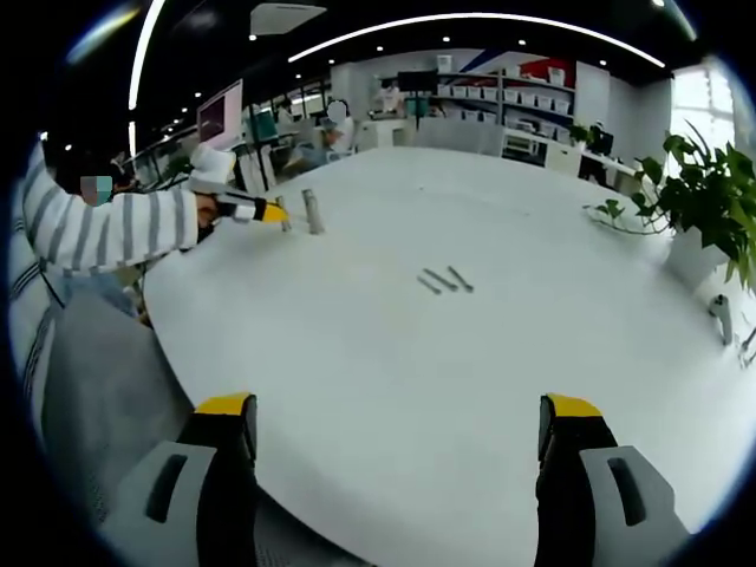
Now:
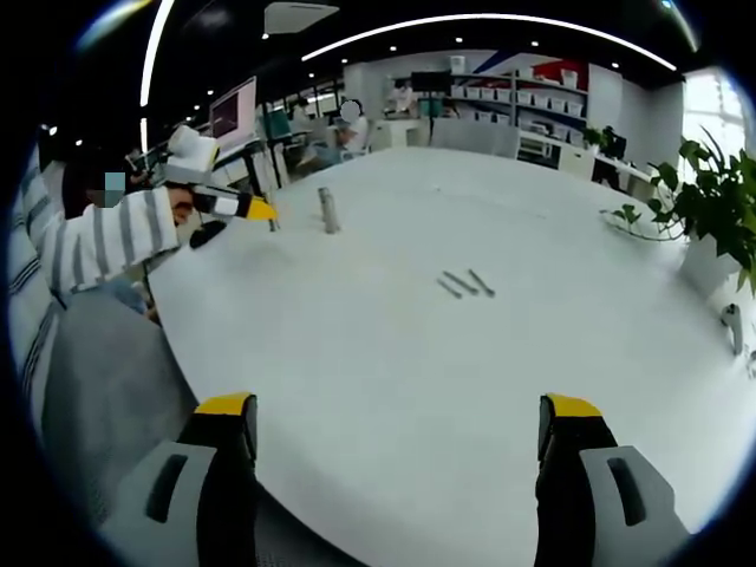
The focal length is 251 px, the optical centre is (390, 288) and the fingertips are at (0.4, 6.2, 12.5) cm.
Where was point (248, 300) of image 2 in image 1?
[238, 301]
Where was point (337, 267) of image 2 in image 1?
[322, 267]
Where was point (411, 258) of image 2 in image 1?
[395, 257]
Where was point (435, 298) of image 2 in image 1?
[423, 296]
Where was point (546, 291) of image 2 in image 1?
[529, 287]
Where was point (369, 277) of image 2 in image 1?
[353, 276]
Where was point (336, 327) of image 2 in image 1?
[322, 325]
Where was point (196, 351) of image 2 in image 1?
[189, 352]
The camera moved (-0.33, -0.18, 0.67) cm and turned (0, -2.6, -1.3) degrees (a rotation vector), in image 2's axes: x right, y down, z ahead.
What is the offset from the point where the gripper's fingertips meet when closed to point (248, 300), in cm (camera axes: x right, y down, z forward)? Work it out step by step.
In image 1: (238, 301)
Lens distortion: too large to triangulate
Depth by eye ≈ 29.2 cm
Right of the camera ≈ -18.7 cm
Down from the camera ≈ 1.7 cm
Offset = (right, down, depth) − fingertips = (-18.7, 1.7, 29.2) − (0.4, 6.2, 12.5) = (-19.1, -4.5, 16.7) cm
If I closed now, would that point be between the fingertips? no
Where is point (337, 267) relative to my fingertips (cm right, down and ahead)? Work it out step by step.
In image 1: (322, 267)
Lens distortion: small
Corrected for the turn = (322, 267) rotated by (0, 2.6, 1.3) degrees = (335, 266)
Parallax in x = 335 − 337 = -2 px, too small to triangulate
Depth by eye ≈ 33.1 cm
Right of the camera ≈ -7.2 cm
Down from the camera ≈ -2.8 cm
Offset = (right, down, depth) − fingertips = (-7.2, -2.8, 33.1) − (0.4, 6.2, 12.5) = (-7.6, -9.0, 20.6) cm
If I closed now, would that point be between the fingertips? no
